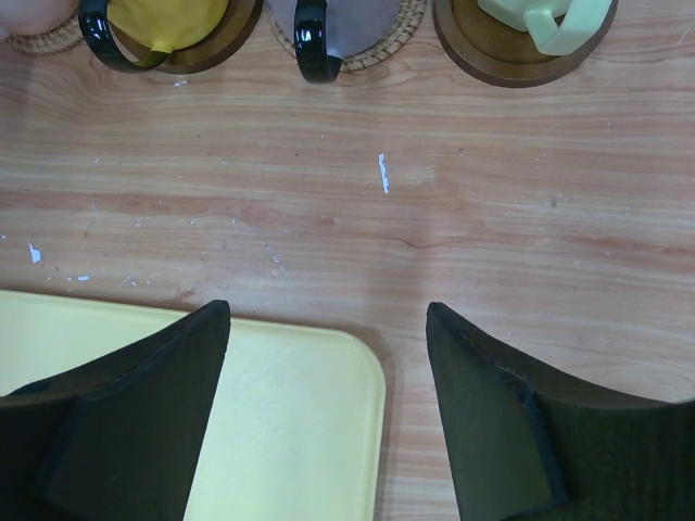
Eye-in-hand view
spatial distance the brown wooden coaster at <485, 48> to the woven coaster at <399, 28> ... 57 mm
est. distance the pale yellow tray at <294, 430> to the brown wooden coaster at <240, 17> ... 272 mm
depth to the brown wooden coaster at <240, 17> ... 278 mm
